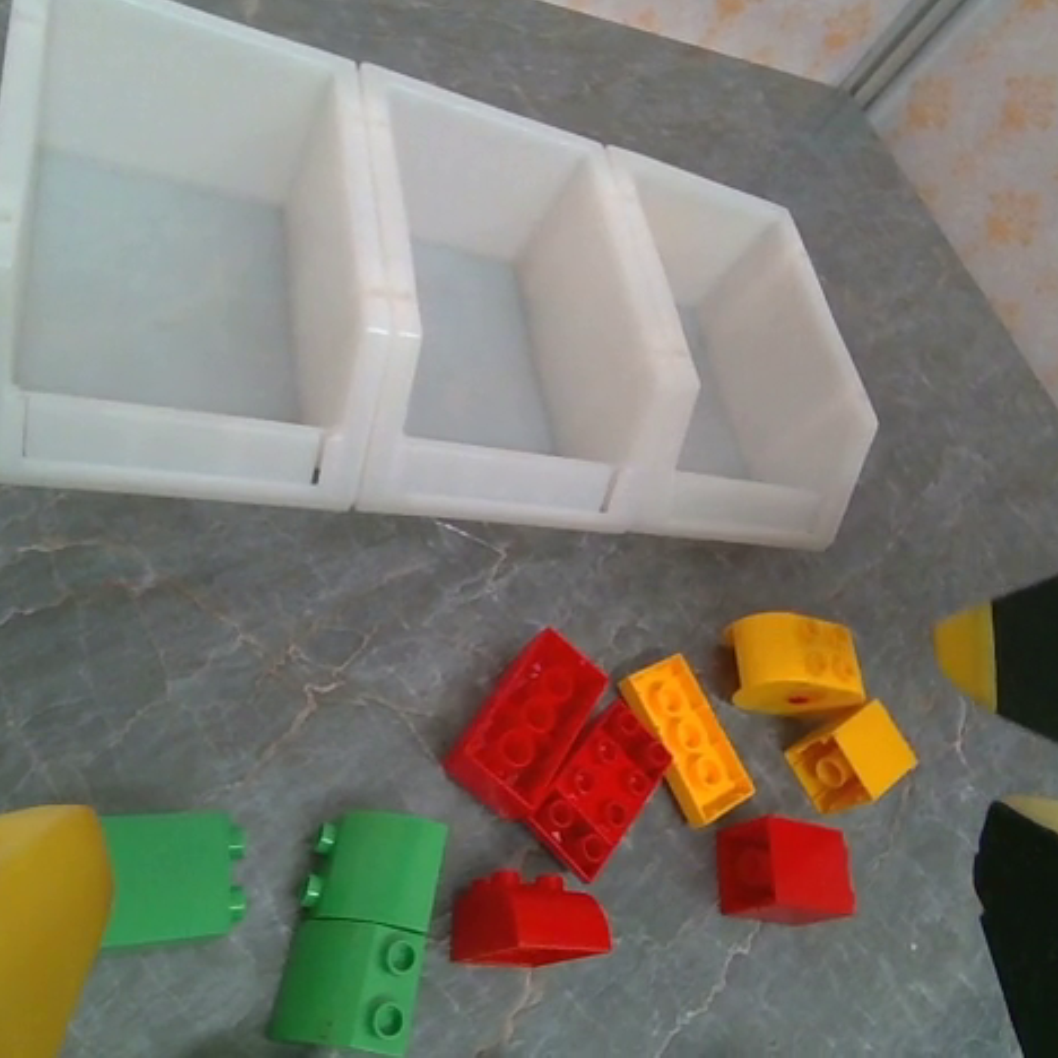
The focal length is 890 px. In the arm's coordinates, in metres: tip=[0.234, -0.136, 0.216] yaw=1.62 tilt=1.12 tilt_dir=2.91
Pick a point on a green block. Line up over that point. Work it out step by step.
Green block: pixel (177, 894)
Where the gripper would land: (171, 1007)
Error right in the image ≈ -0.009 m
Error up in the image ≈ 0.023 m
Image right, in the arm's axes = (cos(yaw), sin(yaw)) = (cos(1.62), sin(1.62)) = (-0.049, 0.999)
Image up, in the arm's axes = (-sin(yaw), cos(yaw)) = (-0.999, -0.049)
Move = error right × image right + error up × image up = -0.009 × (-0.049, 0.999) + 0.023 × (-0.999, -0.049) = (-0.023, -0.010) m
New position = tip + move = (0.234, -0.136) + (-0.023, -0.010) = (0.211, -0.146) m
Length of the move = √((-0.023)² + (-0.010)²) = 0.025 m
Lined up before the move (within 0.02 m)? 0.025 ≥ 0.02, so no
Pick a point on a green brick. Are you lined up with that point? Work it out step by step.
Green brick: pixel (378, 860)
Where the gripper would land: (171, 1007)
Error right in the image ≈ 0.047 m
Error up in the image ≈ 0.039 m
Image right, in the arm's axes = (cos(yaw), sin(yaw)) = (cos(1.62), sin(1.62)) = (-0.049, 0.999)
Image up, in the arm's axes = (-sin(yaw), cos(yaw)) = (-0.999, -0.049)
Move = error right × image right + error up × image up = 0.047 × (-0.049, 0.999) + 0.039 × (-0.999, -0.049) = (-0.041, 0.045) m
New position = tip + move = (0.234, -0.136) + (-0.041, 0.045) = (0.193, -0.091) m
Length of the move = √((-0.041)² + 0.045²) = 0.061 m
Lined up (within 0.02 m)? 0.061 ≥ 0.02, so no
